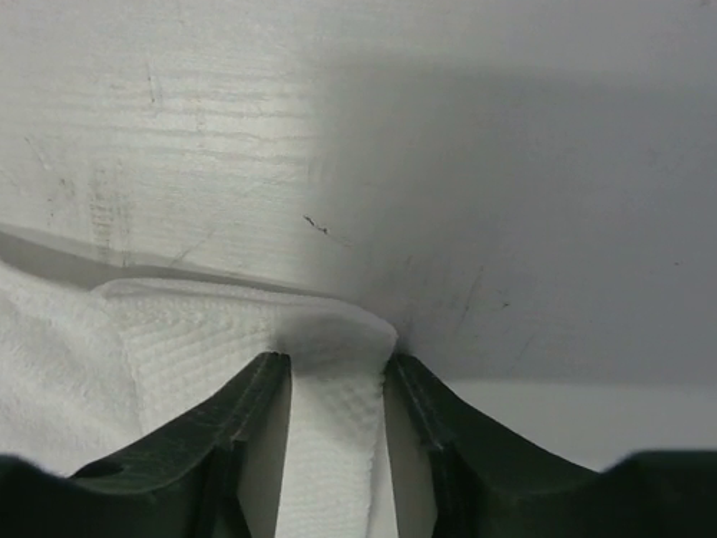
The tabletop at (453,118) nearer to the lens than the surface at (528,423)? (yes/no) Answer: yes
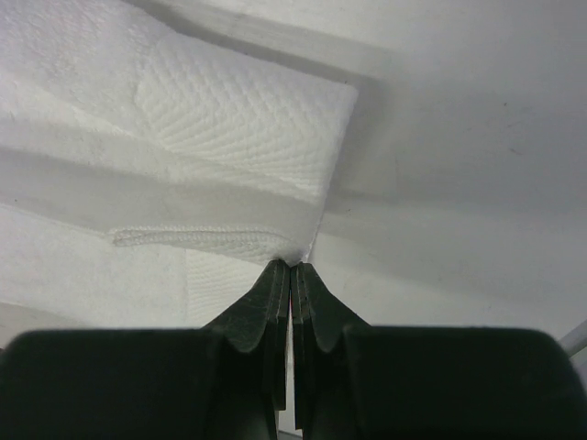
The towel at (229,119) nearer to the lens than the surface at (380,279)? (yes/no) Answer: yes
